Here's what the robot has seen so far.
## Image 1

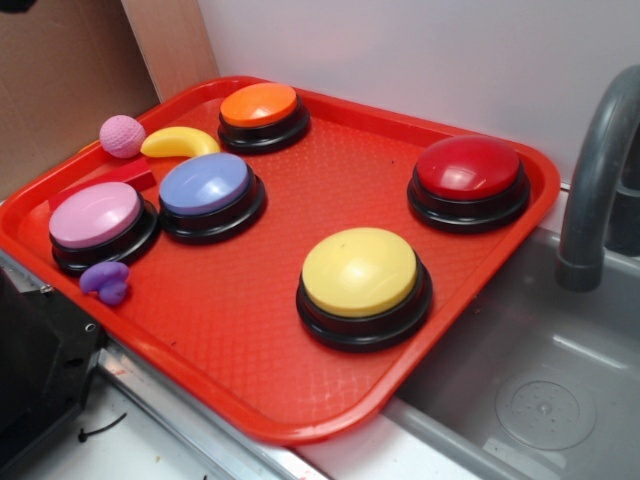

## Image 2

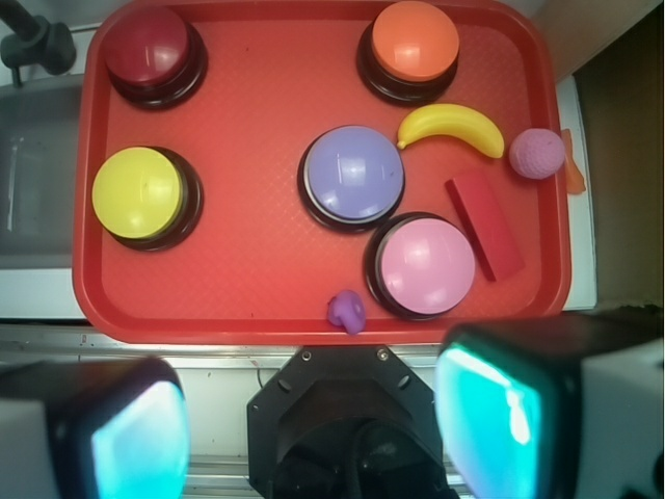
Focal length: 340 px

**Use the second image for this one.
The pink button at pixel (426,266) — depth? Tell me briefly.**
25 cm from the camera.

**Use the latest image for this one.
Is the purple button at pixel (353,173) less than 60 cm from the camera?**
yep

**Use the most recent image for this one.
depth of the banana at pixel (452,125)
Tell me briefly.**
About 27 cm from the camera.

